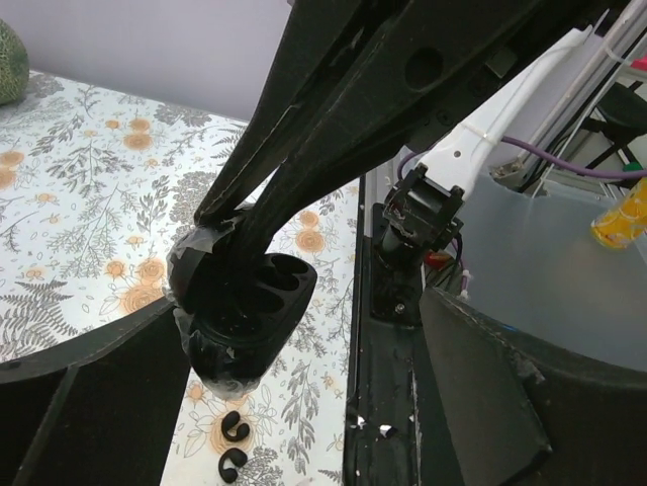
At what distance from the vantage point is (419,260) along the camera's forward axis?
511 mm

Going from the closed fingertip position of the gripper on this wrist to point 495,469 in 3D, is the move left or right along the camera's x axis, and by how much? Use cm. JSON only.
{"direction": "right", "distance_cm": 4.2}

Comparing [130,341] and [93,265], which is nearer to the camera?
[130,341]

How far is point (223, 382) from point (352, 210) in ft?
1.66

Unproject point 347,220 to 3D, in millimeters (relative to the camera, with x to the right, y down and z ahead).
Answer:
(46, -39, 582)

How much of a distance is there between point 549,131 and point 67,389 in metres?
0.77

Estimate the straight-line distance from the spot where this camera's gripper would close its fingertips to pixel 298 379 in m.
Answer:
0.29

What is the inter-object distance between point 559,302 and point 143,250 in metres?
0.58

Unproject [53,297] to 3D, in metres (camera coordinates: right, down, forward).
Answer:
(-0.278, 0.053, 0.415)

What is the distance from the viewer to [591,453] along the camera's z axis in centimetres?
6.1

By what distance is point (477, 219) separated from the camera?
0.65 metres

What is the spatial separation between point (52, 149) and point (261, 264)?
1.836ft

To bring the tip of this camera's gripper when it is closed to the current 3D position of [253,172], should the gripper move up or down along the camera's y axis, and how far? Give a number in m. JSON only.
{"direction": "up", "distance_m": 0.039}

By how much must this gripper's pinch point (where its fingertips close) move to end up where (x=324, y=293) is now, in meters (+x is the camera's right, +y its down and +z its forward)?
(0.012, 0.039, 0.343)

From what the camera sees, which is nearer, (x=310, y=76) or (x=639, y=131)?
(x=310, y=76)

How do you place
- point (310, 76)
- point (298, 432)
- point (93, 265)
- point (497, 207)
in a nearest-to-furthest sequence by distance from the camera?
point (310, 76)
point (298, 432)
point (93, 265)
point (497, 207)

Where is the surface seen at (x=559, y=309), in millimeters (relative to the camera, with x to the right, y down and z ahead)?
(350, 90, 563)

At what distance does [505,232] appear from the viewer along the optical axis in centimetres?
64.5

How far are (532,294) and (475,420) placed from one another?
1.788 ft

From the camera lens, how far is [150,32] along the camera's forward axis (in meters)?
0.62

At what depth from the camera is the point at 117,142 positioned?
1.910 feet

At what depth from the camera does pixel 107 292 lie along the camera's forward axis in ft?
1.42

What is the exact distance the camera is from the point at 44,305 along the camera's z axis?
40.7 cm

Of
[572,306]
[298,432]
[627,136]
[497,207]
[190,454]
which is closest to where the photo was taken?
[190,454]

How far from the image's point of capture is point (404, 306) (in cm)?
49.8

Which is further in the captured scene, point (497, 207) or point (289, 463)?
point (497, 207)

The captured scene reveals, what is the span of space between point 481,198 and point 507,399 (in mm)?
662
